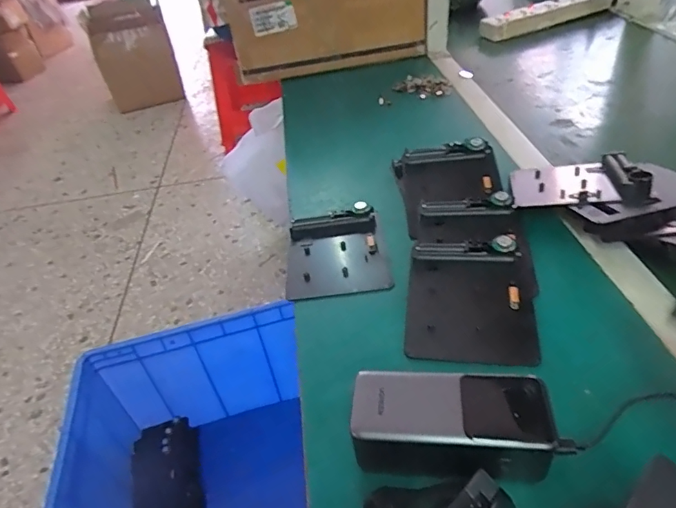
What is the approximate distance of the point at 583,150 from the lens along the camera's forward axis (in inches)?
26.37

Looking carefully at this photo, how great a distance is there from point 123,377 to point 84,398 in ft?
0.30

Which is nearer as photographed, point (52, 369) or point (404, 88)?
point (404, 88)

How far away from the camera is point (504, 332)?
16.14 inches

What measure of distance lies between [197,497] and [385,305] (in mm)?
843

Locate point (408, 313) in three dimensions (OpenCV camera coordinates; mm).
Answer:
(66, 55, 444)

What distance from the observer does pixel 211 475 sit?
3.750 feet

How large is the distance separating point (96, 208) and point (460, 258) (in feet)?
7.35

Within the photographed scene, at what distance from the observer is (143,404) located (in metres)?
1.12

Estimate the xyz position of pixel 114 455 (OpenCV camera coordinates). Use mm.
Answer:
(-497, 448, 1050)

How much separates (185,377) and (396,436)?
91.3 cm

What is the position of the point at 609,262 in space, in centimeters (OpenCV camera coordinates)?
(26.8, 0.9, 46.7)

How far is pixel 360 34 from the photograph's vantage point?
950 mm

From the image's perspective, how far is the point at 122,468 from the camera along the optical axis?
1.06 m

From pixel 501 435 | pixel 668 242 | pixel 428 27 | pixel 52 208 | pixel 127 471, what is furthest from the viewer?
pixel 52 208

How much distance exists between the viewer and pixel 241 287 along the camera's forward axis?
171.9cm

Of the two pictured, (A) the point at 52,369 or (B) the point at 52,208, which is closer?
(A) the point at 52,369

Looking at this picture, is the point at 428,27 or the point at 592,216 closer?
the point at 592,216

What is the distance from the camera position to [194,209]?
2155 mm

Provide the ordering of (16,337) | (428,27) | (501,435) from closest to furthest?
(501,435) < (428,27) < (16,337)

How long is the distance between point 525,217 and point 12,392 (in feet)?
5.17

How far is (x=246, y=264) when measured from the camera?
5.909ft

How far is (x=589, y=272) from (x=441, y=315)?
0.16 meters
